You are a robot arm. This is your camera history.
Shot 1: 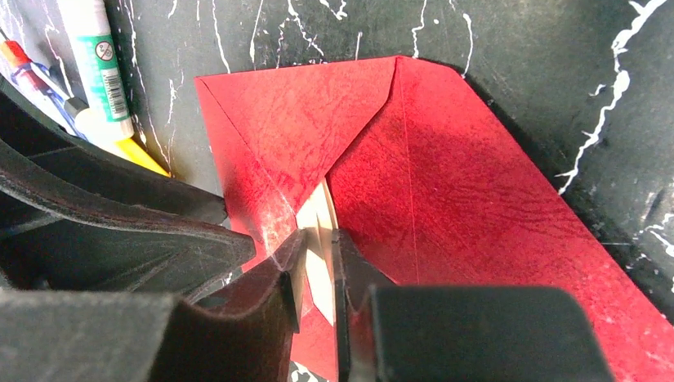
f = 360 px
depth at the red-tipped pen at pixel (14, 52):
25 cm
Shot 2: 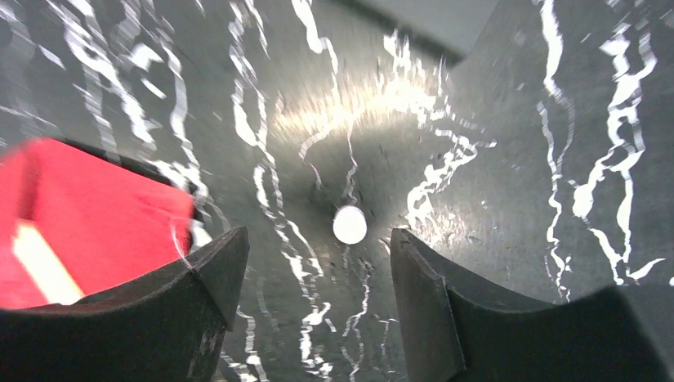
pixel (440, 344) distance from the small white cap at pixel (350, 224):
14 cm
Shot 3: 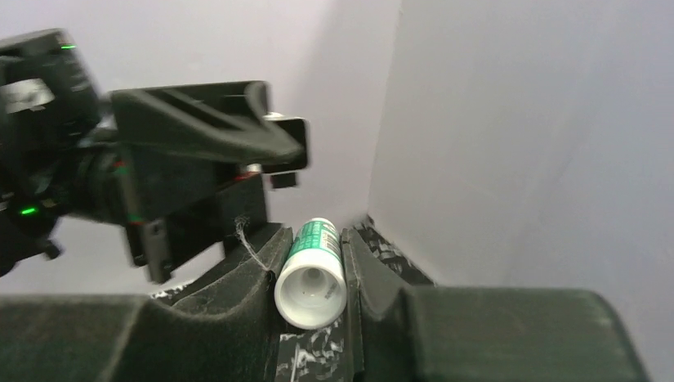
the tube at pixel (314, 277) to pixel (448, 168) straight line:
68 cm
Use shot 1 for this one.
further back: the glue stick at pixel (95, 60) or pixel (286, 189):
The glue stick at pixel (95, 60)
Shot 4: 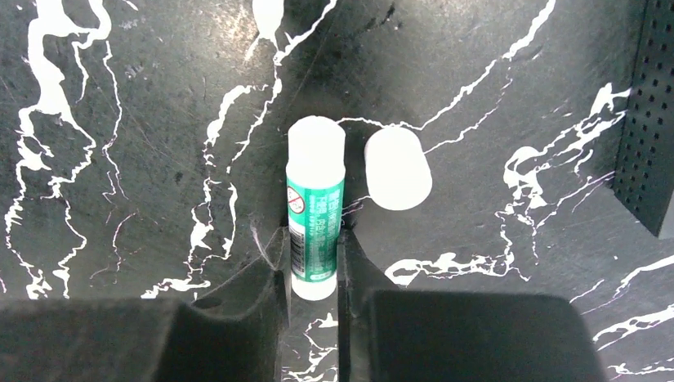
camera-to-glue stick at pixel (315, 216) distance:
12 cm
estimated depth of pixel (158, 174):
13 cm
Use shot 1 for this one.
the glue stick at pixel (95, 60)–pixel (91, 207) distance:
12 cm
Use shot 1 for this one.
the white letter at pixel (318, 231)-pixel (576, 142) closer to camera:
Pixel (576, 142)
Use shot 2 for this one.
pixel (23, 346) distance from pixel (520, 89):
25 cm
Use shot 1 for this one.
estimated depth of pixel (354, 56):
12 cm
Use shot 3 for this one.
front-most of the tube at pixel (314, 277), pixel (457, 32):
The tube at pixel (314, 277)
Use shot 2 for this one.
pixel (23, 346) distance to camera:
5 cm
